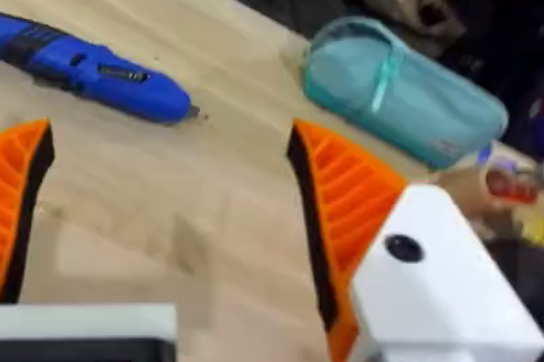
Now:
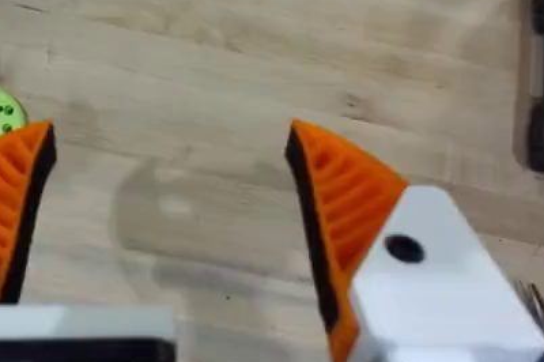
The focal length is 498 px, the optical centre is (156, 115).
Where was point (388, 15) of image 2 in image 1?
hidden
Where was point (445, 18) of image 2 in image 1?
hidden
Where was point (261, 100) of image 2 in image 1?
[208, 341]
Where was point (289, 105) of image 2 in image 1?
[237, 352]
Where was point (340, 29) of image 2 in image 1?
[299, 266]
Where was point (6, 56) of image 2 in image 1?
out of view
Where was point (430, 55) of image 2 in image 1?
hidden
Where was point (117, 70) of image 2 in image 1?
[43, 273]
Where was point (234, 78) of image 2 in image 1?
[181, 307]
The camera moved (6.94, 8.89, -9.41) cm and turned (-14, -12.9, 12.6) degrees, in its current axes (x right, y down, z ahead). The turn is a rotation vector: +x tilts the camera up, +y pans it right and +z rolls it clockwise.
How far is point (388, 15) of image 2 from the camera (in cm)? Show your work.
In image 1: hidden, so can't triangulate
Depth: about 61.0 cm
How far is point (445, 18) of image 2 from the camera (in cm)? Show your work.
In image 1: hidden, so can't triangulate
Depth: about 61.5 cm
